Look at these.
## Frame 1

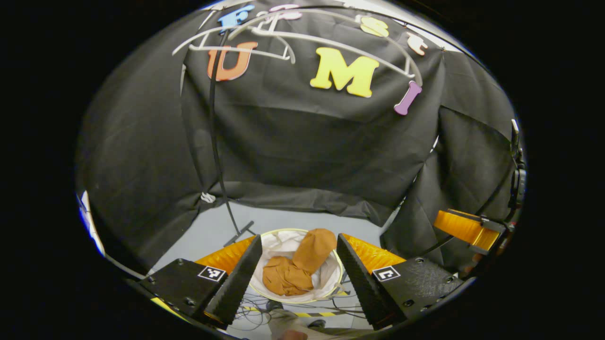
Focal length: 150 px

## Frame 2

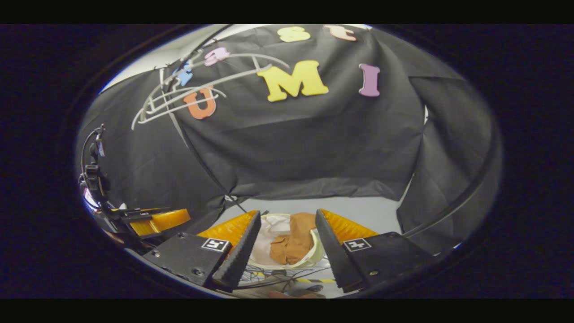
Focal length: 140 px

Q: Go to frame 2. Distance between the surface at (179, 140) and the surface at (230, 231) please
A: ~41.1 in
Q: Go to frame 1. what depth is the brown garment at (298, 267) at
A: Around 19.2 in.
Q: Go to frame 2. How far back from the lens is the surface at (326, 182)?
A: Close to 45.5 in.
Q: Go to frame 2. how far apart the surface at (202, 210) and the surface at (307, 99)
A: approx 57.6 in
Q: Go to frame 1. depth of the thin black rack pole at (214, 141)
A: The depth is 18.0 in.
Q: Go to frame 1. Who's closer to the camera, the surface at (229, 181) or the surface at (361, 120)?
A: the surface at (361, 120)
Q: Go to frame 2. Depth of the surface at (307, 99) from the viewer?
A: Around 27.4 in.
